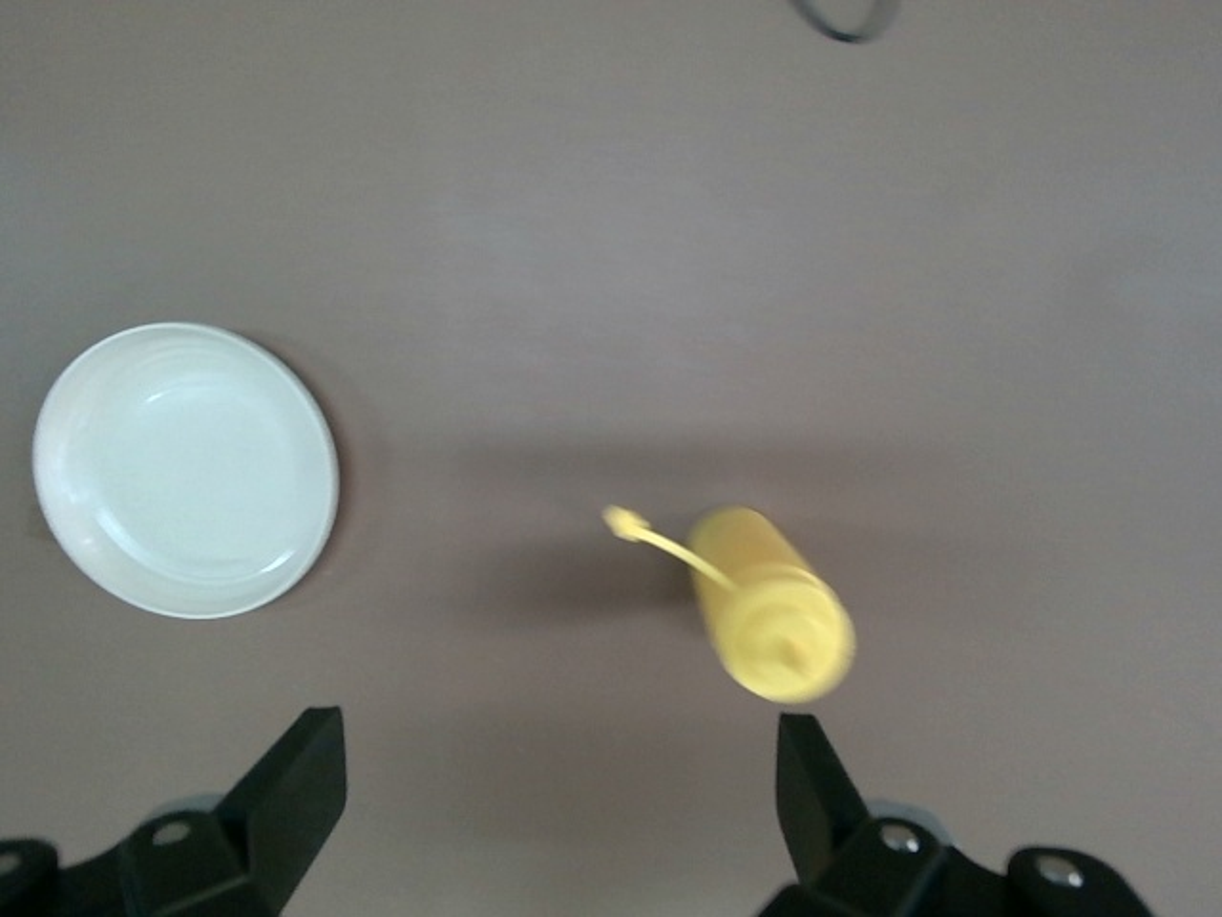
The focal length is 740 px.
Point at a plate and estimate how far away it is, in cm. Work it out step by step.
Pixel: (188, 469)
Edges: (35, 470), (337, 470)
Span in pixels = 337 - 35 = 302 px
True span ≈ 20.0 cm
Depth = focal length * true span / span in pixels = 740 * 20.0 / 302 = 49.0 cm
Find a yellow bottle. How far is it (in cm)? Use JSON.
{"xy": [778, 625], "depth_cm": 35.2}
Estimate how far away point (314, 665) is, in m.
0.53
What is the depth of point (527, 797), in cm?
54.8
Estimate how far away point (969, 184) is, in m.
0.48
